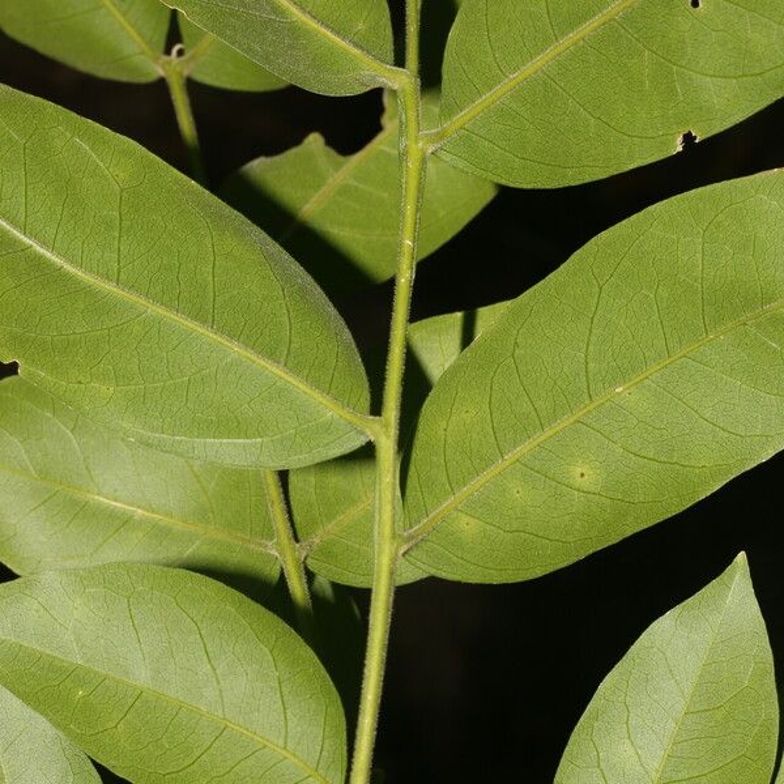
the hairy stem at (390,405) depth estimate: 19.9 cm
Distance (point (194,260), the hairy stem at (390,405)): 2.7 cm
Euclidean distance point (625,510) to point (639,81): 4.5 cm
